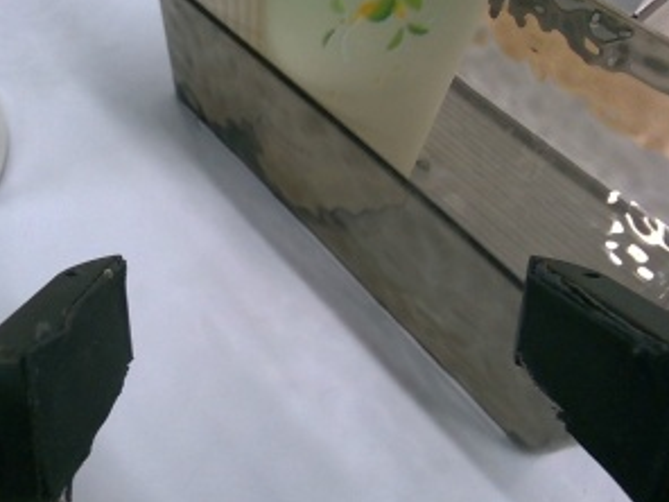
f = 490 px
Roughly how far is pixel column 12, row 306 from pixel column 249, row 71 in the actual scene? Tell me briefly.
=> Estimated: 144 millimeters.
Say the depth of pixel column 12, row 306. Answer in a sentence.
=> Its depth is about 199 millimeters.
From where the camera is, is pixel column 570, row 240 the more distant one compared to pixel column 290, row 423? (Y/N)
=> Y.
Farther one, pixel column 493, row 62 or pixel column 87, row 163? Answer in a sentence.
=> The farther one is pixel column 493, row 62.
